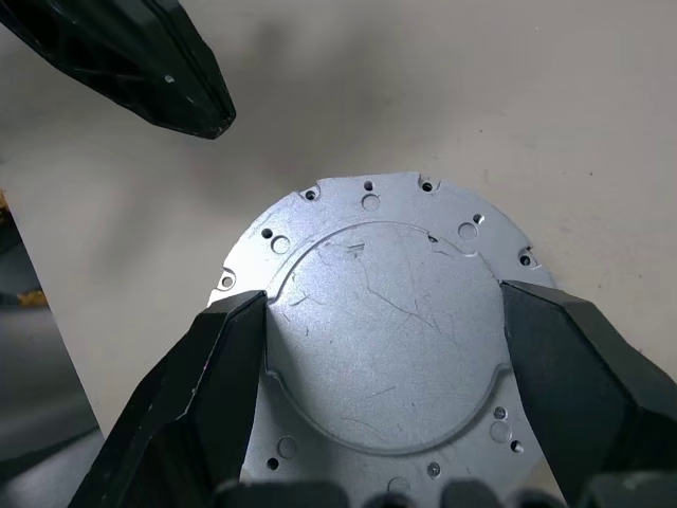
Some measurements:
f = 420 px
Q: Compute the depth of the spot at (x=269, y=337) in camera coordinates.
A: Depth: 9.7 cm.
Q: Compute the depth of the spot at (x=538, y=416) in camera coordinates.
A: Depth: 8.2 cm.
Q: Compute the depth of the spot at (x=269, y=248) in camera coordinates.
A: Depth: 10.2 cm.
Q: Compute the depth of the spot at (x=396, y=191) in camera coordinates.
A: Depth: 10.4 cm.
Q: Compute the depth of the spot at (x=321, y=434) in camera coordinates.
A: Depth: 9.0 cm.
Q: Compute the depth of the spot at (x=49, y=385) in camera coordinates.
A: Depth: 12.8 cm.
